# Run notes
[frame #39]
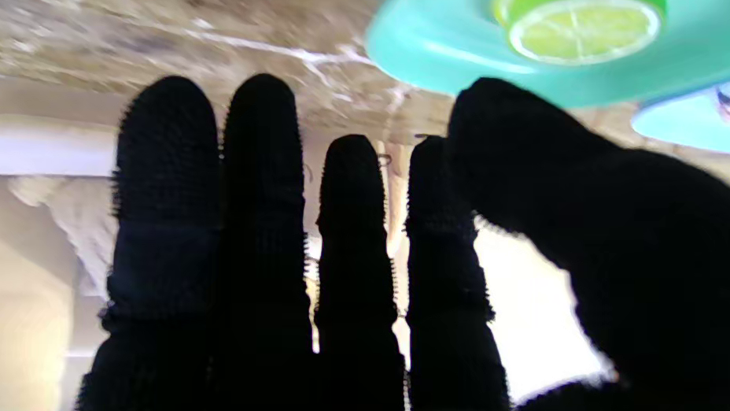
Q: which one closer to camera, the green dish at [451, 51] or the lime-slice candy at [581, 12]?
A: the lime-slice candy
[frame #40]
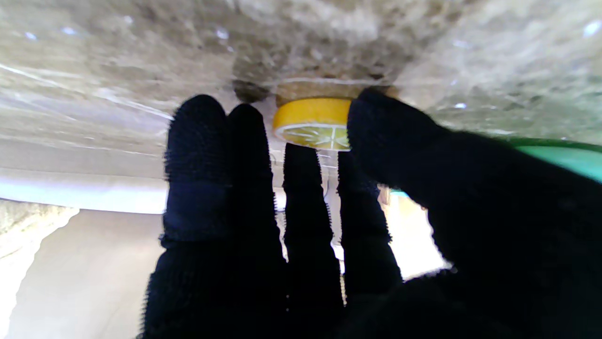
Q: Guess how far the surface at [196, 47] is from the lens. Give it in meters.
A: about 0.066 metres
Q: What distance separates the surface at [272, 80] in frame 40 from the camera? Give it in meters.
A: about 0.080 metres
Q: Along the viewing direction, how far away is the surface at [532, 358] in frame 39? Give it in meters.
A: about 0.466 metres
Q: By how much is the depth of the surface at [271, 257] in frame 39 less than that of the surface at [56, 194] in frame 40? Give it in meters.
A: 0.264 metres
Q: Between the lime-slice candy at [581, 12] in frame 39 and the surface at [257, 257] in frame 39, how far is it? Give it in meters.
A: about 0.134 metres
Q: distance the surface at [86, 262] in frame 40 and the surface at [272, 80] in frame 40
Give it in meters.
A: about 0.419 metres
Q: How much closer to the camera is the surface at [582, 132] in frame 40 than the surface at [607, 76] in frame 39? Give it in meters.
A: 0.108 metres
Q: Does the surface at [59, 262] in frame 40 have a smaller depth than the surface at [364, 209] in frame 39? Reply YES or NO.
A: NO
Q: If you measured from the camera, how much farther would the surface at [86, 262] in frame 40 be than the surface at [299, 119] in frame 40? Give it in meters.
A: about 0.247 metres
